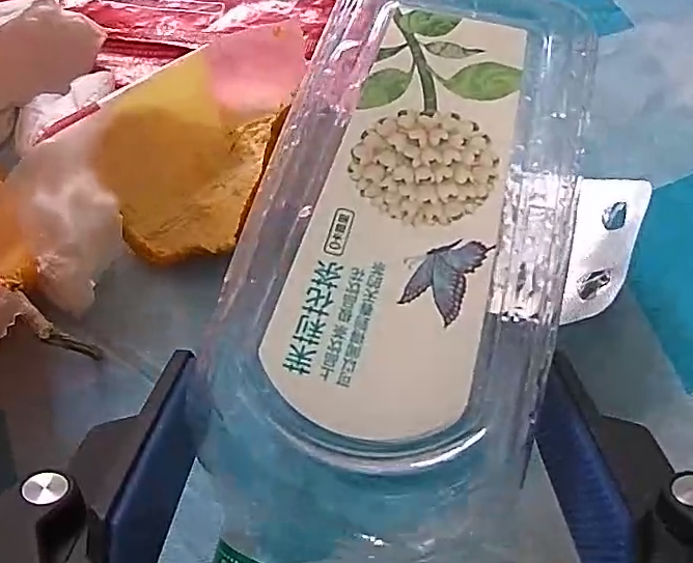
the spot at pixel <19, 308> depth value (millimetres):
112
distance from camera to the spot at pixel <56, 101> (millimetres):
163
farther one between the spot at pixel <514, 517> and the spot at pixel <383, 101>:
spot at pixel <514, 517>
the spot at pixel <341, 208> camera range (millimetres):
103
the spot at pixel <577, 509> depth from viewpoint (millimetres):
92
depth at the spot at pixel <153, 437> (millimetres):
92
